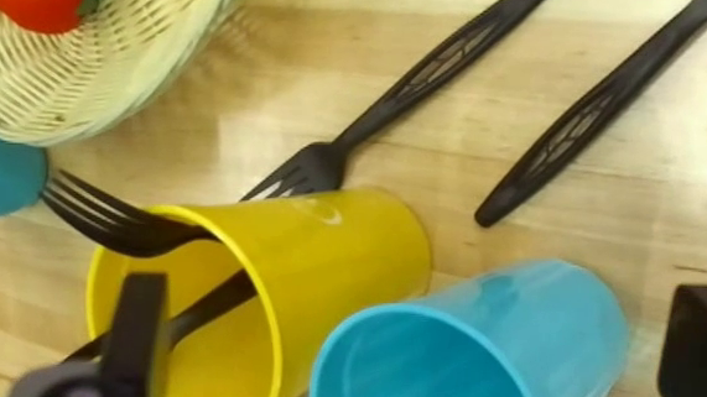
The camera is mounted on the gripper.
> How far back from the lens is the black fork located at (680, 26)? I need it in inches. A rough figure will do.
13 in
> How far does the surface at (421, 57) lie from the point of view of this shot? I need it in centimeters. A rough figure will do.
38 cm
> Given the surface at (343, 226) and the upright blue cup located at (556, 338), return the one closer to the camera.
the upright blue cup located at (556, 338)
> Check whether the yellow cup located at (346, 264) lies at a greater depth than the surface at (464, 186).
no
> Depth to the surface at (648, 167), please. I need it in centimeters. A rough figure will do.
34 cm
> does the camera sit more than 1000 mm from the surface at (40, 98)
no
